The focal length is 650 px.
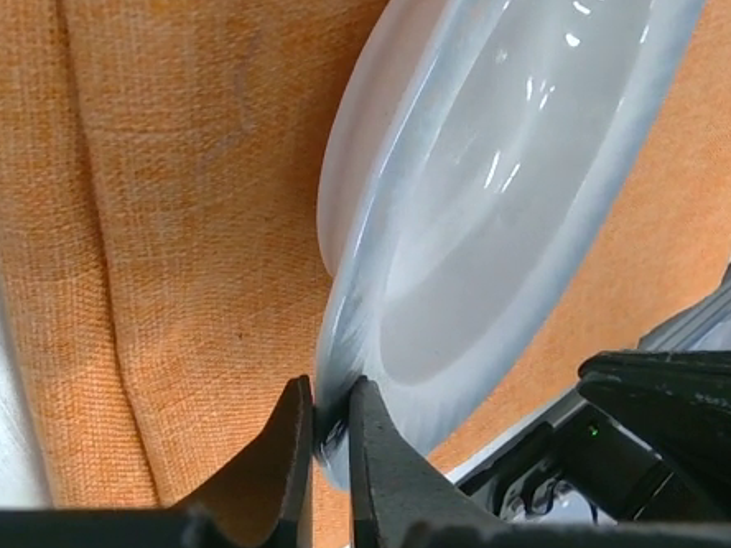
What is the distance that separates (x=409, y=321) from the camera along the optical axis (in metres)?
0.222

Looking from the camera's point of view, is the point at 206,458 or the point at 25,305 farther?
the point at 25,305

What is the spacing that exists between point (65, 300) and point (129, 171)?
0.036 metres

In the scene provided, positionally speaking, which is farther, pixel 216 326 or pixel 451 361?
pixel 451 361

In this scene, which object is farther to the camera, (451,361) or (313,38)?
(451,361)

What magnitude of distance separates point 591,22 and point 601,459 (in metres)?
0.390

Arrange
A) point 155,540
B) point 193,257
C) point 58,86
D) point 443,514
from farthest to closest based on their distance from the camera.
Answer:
point 193,257, point 58,86, point 443,514, point 155,540

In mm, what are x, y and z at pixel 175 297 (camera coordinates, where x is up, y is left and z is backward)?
(-7, 53, -175)

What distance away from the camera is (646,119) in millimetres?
257

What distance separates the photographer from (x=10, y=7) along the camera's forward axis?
0.114 m

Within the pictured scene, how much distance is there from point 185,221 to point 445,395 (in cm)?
11.2

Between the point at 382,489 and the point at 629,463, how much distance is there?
0.498 m

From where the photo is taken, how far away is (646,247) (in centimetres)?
40.9

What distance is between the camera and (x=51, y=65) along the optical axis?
0.405 feet

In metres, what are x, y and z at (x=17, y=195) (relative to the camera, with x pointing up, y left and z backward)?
(0.016, 0.072, -0.131)

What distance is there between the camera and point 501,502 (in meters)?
0.078

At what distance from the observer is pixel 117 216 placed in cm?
15.0

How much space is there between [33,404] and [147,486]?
2.34 inches

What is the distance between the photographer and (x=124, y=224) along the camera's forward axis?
0.152 meters

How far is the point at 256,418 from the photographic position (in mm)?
114

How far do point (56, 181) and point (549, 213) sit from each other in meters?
0.181

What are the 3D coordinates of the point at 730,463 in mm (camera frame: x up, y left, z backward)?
(-50, -96, -172)

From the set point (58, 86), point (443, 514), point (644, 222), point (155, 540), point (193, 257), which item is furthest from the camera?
point (644, 222)
